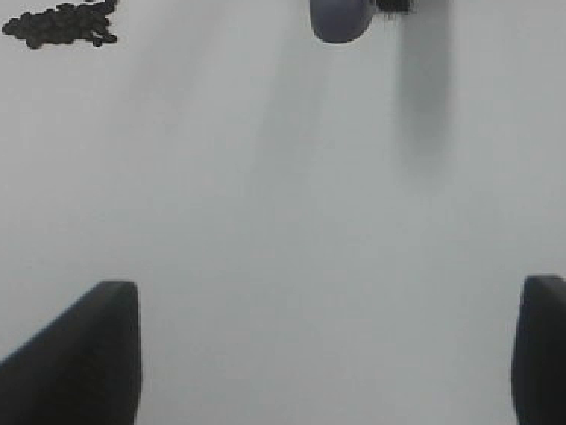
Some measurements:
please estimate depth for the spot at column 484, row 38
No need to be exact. 45 cm.
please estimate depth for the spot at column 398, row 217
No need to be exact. 39 cm.
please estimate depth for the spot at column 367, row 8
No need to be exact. 33 cm.
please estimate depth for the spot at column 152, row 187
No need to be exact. 43 cm.
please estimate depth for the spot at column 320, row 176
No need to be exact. 41 cm.
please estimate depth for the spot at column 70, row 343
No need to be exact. 10 cm.
